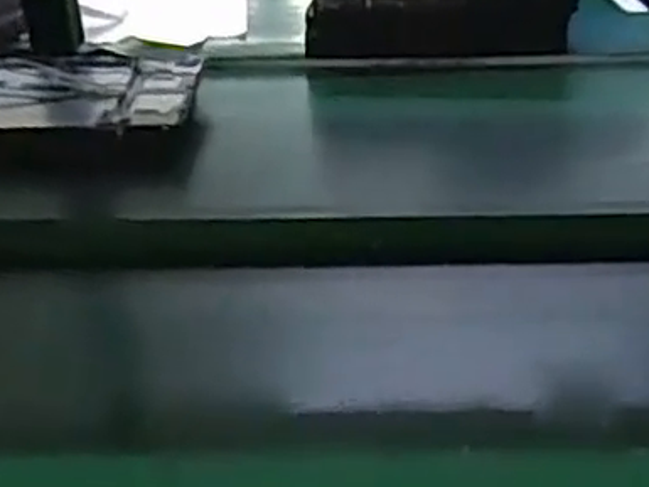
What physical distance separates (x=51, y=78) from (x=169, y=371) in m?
0.373

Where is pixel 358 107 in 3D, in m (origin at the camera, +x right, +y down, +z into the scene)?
(0.032, -0.130, 1.008)

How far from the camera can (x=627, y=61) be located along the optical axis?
38.83 inches

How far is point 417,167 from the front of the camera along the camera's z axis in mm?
1025

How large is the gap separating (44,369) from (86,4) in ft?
1.255

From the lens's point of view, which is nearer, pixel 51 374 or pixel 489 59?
pixel 489 59

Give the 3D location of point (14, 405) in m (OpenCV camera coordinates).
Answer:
(-0.321, 0.168, 1.134)

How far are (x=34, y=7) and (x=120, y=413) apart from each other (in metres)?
0.444

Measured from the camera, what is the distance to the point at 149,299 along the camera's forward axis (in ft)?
3.840

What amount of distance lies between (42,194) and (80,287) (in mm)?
119

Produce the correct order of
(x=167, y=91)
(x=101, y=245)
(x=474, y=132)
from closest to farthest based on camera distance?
1. (x=167, y=91)
2. (x=474, y=132)
3. (x=101, y=245)

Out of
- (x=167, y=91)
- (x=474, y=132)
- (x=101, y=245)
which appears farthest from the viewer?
(x=101, y=245)

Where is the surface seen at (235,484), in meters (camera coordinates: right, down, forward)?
(-0.047, 0.129, 0.574)

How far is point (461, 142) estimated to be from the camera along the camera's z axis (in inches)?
40.09

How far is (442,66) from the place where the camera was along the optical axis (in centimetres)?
99.3

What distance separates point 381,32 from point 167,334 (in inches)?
16.56

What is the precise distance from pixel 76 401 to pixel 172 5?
43.2cm

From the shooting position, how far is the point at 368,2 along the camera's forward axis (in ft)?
3.202

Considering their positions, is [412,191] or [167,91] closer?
[167,91]

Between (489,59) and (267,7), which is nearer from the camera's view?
(489,59)

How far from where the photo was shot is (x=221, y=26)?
3.586 ft

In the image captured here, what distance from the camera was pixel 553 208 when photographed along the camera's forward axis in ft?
3.497

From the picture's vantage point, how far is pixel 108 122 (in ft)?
2.818
